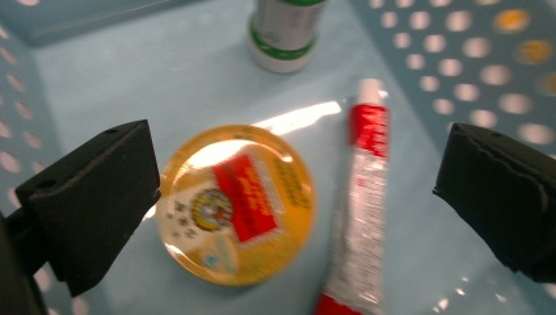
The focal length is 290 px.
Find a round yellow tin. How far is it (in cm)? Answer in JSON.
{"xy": [238, 205], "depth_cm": 12.2}
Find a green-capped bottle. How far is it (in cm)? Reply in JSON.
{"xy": [286, 32], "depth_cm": 13.9}
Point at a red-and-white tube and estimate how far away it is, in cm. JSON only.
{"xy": [366, 197], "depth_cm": 13.7}
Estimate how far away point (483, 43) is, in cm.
12.5
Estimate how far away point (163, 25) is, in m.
0.169
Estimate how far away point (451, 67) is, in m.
0.142
